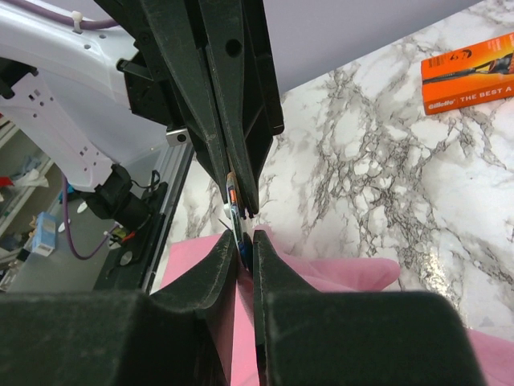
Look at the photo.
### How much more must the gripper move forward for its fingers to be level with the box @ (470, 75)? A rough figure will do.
Approximately 30 centimeters

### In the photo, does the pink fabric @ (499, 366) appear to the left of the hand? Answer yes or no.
No

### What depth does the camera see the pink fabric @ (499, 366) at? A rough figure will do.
Approximately 23 centimeters

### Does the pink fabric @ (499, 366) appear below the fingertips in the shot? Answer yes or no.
Yes

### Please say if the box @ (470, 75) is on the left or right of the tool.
Right

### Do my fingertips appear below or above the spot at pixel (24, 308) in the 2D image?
Above

